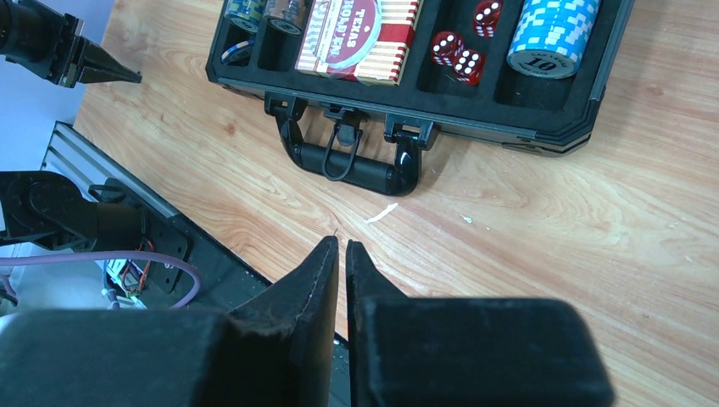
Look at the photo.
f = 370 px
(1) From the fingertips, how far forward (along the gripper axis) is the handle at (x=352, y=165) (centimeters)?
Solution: approx. 13.1 cm
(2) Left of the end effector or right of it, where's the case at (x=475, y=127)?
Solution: right
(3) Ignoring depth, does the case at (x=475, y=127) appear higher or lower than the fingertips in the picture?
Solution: higher
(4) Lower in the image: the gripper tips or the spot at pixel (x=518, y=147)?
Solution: the gripper tips
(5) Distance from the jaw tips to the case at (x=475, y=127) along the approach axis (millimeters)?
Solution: approx. 97 mm
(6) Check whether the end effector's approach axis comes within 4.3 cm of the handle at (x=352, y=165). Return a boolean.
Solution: false
